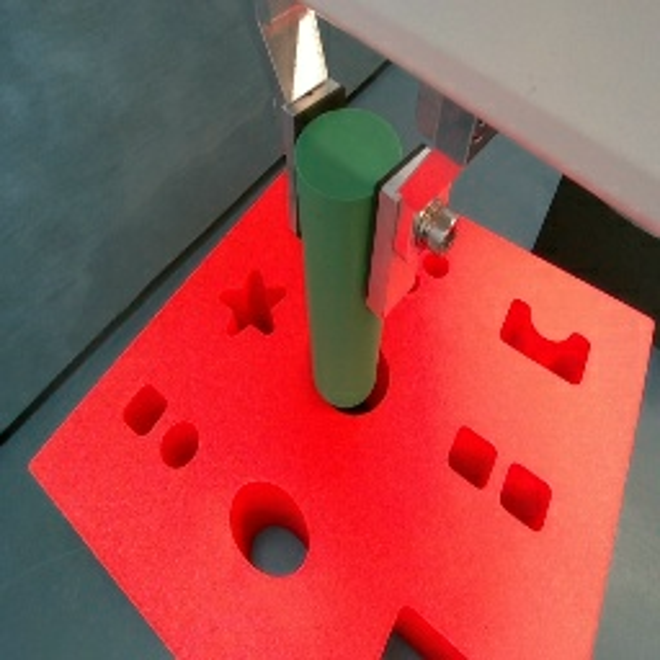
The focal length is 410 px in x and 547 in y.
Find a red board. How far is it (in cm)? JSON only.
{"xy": [473, 511], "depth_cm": 17.2}
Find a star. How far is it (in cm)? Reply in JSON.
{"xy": [253, 305], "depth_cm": 24.8}
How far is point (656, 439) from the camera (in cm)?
23.7
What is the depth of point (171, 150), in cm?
30.3
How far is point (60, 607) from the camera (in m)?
0.204
